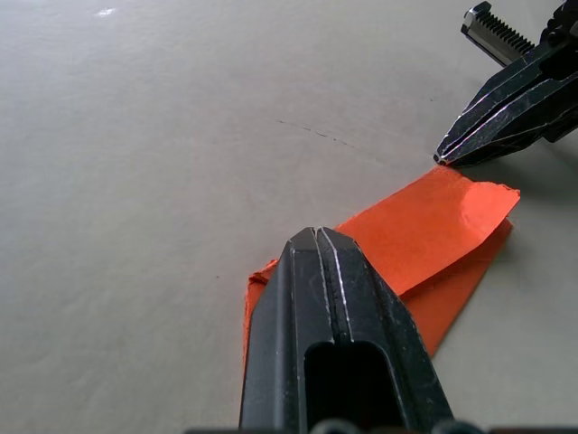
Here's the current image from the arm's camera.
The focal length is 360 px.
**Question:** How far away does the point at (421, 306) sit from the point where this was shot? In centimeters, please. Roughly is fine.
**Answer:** 11 centimeters.

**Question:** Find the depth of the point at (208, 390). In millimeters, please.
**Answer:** 78 millimeters.

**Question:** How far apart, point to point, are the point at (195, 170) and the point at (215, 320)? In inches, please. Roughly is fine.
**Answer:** 2 inches.

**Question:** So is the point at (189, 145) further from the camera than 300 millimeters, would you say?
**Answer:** No.

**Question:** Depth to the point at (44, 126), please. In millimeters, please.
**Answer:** 109 millimeters.

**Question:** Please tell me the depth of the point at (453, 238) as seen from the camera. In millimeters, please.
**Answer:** 121 millimeters.

